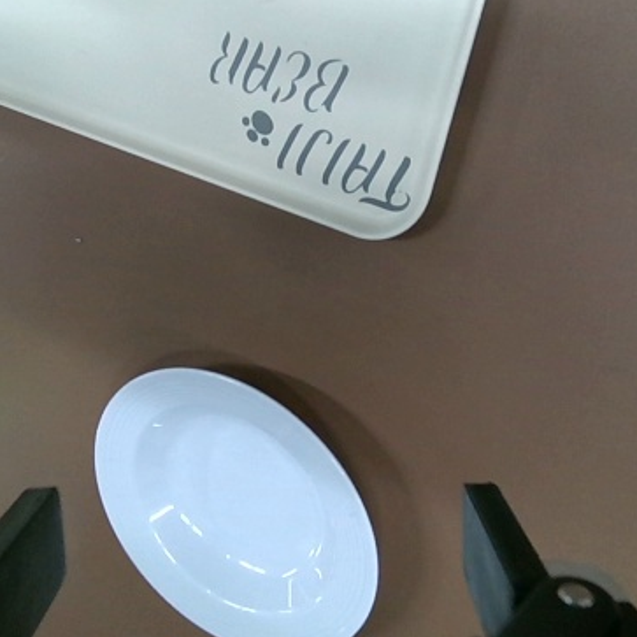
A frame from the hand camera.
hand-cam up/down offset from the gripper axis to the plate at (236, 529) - 17 cm down
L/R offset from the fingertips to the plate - 4 cm to the left
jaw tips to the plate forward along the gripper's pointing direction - 30 cm
